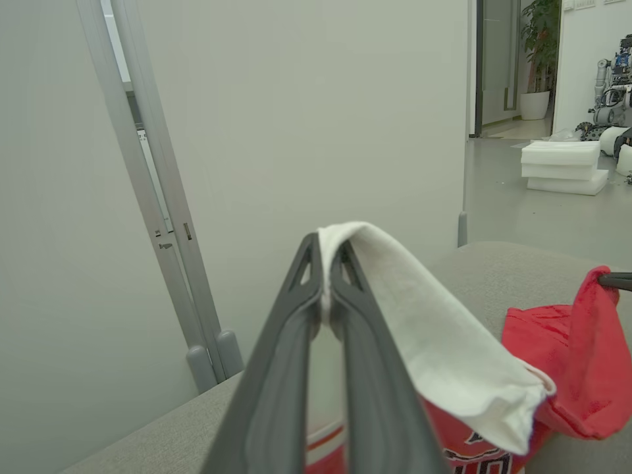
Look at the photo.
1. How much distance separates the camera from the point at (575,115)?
Its depth is about 3.25 m.
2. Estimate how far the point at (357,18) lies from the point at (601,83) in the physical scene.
approx 3.54 m
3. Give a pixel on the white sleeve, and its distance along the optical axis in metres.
(421,315), 0.10 m
